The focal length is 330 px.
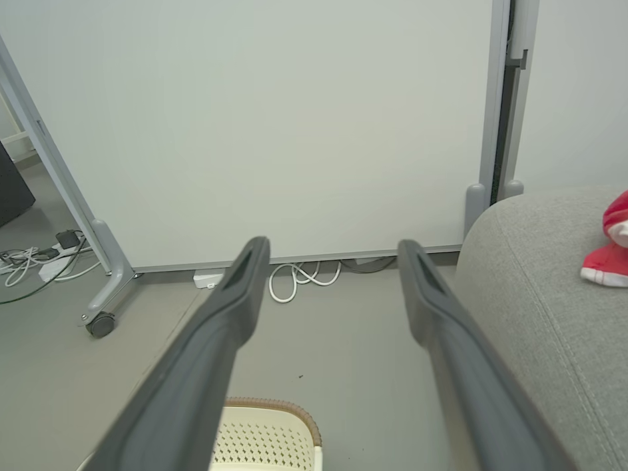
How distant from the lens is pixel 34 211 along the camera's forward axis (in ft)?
6.058

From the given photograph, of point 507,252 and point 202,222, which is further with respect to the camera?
point 202,222

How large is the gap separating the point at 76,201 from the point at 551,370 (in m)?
1.025

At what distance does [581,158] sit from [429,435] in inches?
24.41

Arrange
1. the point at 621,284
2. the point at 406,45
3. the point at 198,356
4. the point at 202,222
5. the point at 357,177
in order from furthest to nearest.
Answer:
1. the point at 202,222
2. the point at 357,177
3. the point at 406,45
4. the point at 621,284
5. the point at 198,356

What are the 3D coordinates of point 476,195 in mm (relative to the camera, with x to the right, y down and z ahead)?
(362, -89, 700)

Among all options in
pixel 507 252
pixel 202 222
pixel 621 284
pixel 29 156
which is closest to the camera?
pixel 621 284

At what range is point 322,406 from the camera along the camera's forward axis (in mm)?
588

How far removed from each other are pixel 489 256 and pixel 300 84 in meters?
0.472

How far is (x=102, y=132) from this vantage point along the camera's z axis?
0.741m

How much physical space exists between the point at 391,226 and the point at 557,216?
0.433 meters

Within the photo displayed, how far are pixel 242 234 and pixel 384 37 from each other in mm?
543

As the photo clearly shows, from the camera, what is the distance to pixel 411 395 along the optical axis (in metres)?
0.569

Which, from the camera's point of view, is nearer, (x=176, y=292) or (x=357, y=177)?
(x=357, y=177)

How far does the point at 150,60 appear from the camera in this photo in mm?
644

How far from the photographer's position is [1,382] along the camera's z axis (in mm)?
776

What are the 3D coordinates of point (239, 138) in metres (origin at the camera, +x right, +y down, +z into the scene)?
(-0.161, -0.209, 0.707)

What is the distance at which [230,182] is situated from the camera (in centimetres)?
76.9

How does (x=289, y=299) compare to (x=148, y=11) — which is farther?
(x=289, y=299)

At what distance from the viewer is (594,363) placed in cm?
21.6

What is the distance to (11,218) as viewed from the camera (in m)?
1.771

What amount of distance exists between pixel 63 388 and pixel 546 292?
933 millimetres

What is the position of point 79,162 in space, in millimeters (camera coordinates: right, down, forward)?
(-559, -173, 794)
